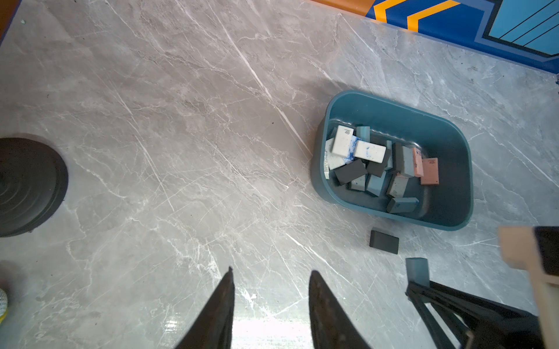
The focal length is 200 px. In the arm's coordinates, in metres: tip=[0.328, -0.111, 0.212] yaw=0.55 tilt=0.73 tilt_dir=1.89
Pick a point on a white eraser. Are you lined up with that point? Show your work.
White eraser: at (369, 151)
Where the gripper would land if it went straight down: (245, 243)
Offset right in the image ≈ 0.187 m
Offset up in the image ≈ 0.128 m
Image right, in the arm's axes = (cos(yaw), sin(yaw)) = (cos(0.55), sin(0.55)) = (0.853, 0.523)
Image up, in the arm's axes = (-sin(yaw), cos(yaw)) = (-0.523, 0.853)
Move = offset right × image right + offset up × image up = 0.187 × (0.853, 0.523) + 0.128 × (-0.523, 0.853) = (0.093, 0.207) m
Target = tip + move = (0.328, -0.111) + (0.093, 0.207) = (0.421, 0.096) m
Length of the move = √(0.093² + 0.207²) = 0.227 m
Lined up (within 0.02 m)? 0.227 ≥ 0.02, so no
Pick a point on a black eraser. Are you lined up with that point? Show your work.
Black eraser: at (383, 241)
Where the gripper would land if it went straight down: (245, 243)
Offset right in the image ≈ 0.217 m
Offset up in the image ≈ -0.002 m
Image right, in the arm's axes = (cos(yaw), sin(yaw)) = (cos(0.55), sin(0.55)) = (0.853, 0.523)
Image up, in the arm's axes = (-sin(yaw), cos(yaw)) = (-0.523, 0.853)
Move = offset right × image right + offset up × image up = 0.217 × (0.853, 0.523) + (-0.002) × (-0.523, 0.853) = (0.186, 0.112) m
Target = tip + move = (0.328, -0.111) + (0.186, 0.112) = (0.514, 0.001) m
Length of the move = √(0.186² + 0.112²) = 0.217 m
Lined up (within 0.02 m)? 0.217 ≥ 0.02, so no
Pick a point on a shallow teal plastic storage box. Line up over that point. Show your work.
Shallow teal plastic storage box: at (399, 122)
Where the gripper would land if it went straight down: (245, 243)
Offset right in the image ≈ 0.250 m
Offset up in the image ≈ 0.180 m
Image right, in the arm's axes = (cos(yaw), sin(yaw)) = (cos(0.55), sin(0.55)) = (0.853, 0.523)
Image up, in the arm's axes = (-sin(yaw), cos(yaw)) = (-0.523, 0.853)
Move = offset right × image right + offset up × image up = 0.250 × (0.853, 0.523) + 0.180 × (-0.523, 0.853) = (0.119, 0.284) m
Target = tip + move = (0.328, -0.111) + (0.119, 0.284) = (0.447, 0.173) m
Length of the move = √(0.119² + 0.284²) = 0.308 m
Lined up to begin with (within 0.02 m)? 0.308 ≥ 0.02, so no
